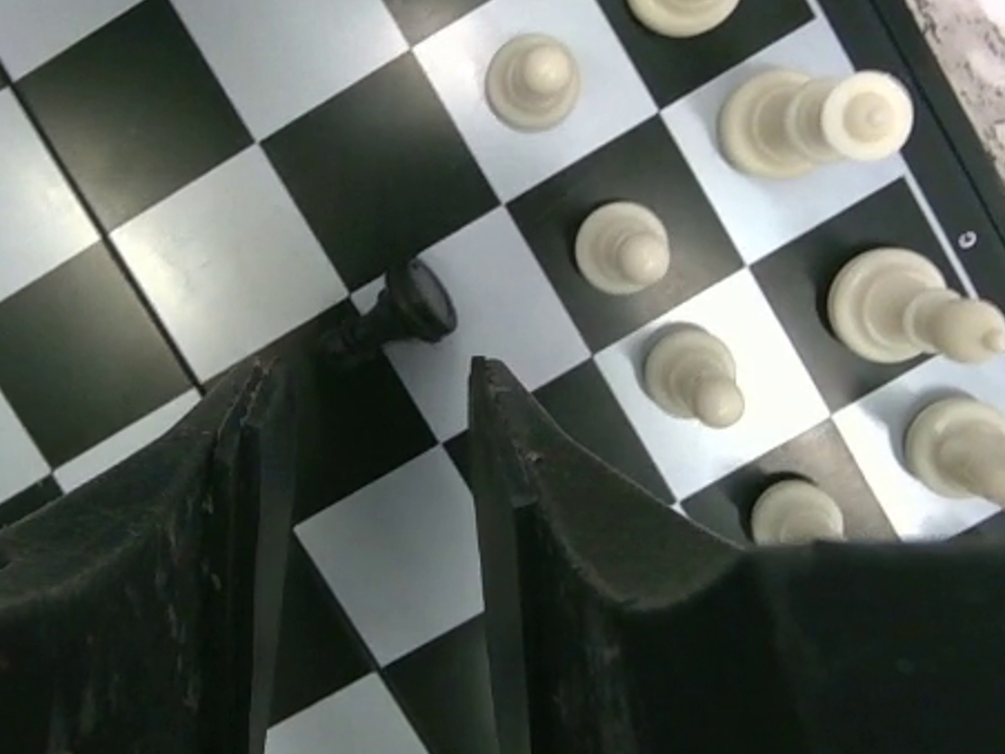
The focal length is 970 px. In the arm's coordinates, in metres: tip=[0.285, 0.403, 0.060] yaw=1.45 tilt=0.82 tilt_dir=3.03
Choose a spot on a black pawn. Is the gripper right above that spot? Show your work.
Black pawn: at (410, 314)
Where the gripper would land: (384, 354)
Error right in the picture ≈ 0.005 m
Error up in the picture ≈ 0.008 m
Picture right, in the arm's axes = (cos(yaw), sin(yaw)) = (cos(1.45), sin(1.45)) = (0.121, 0.993)
Picture up, in the arm's axes = (-sin(yaw), cos(yaw)) = (-0.993, 0.121)
Move = error right * picture right + error up * picture up = 0.005 * (0.121, 0.993) + 0.008 * (-0.993, 0.121) = (-0.007, 0.006) m
New position = tip + move = (0.285, 0.403) + (-0.007, 0.006) = (0.278, 0.409) m
Length of the move = sqrt((-0.007)^2 + 0.006^2) = 0.009 m
Lined up (within 0.02 m)? 0.009 < 0.02, so yes
